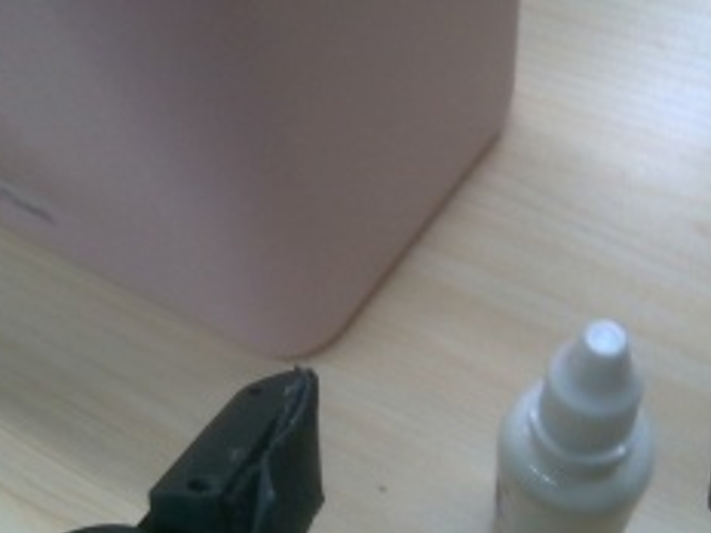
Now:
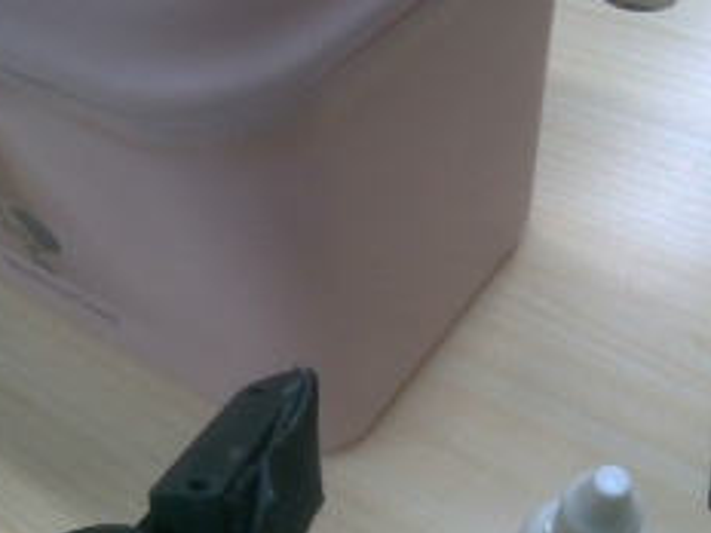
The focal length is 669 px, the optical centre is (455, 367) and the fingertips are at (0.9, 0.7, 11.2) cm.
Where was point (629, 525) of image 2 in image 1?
[627, 393]
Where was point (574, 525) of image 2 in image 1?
[562, 395]
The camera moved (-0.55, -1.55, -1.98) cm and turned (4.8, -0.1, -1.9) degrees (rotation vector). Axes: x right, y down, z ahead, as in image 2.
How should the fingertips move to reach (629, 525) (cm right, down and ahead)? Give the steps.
In image 1: (627, 393)
Lens distortion: small
With the camera's turn undone = (627, 393) rotated by (-4.8, 0.1, 1.9) degrees = (628, 455)
Disparity in y = 455 - 525 = -70 px
Pixels from centre = 455 - 367 = 88 px
Depth = (focal length × move down - pixels from centre × move ahead) / disparity = (669 × (-1.55) - 88 × (-1.98)) / (-70) = (-1036.95 - (-174.24)) / (-70) = -862.71 / (-70) = 12.3 cm
Right of the camera = (x - centre x) × depth / focal length = (629 - 455) × 12.3 / 669 = 3.2 cm
Down from the camera = (y - centre y) × depth / focal length = (525 - 367) × 12.3 / 669 = 2.9 cm
From the fingertips = (right, down, depth) - fingertips = (3.2, 2.9, 12.3) - (0.9, 0.7, 11.2) = (2.3, 2.2, 1.1) cm
Is that point where the fingertips would close? no
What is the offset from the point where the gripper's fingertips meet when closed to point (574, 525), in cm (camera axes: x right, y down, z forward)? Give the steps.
In image 1: (562, 395)
Lens distortion: small
With the camera's turn undone = (562, 395) rotated by (-4.8, 0.1, 1.9) degrees = (562, 455)
Disparity in y = 455 - 525 = -70 px
Pixels from centre = 455 - 367 = 88 px
Depth = (focal length × move down - pixels from centre × move ahead) / disparity = (669 × (-1.55) - 88 × (-1.98)) / (-70) = (-1036.95 - (-174.24)) / (-70) = -862.71 / (-70) = 12.3 cm
Right of the camera = (x - centre x) × depth / focal length = (574 - 455) × 12.3 / 669 = 2.2 cm
Down from the camera = (y - centre y) × depth / focal length = (525 - 367) × 12.3 / 669 = 2.9 cm
From the fingertips = (right, down, depth) - fingertips = (2.2, 2.9, 12.3) - (0.9, 0.7, 11.2) = (1.3, 2.2, 1.1) cm
Is that point where the fingertips would close? no
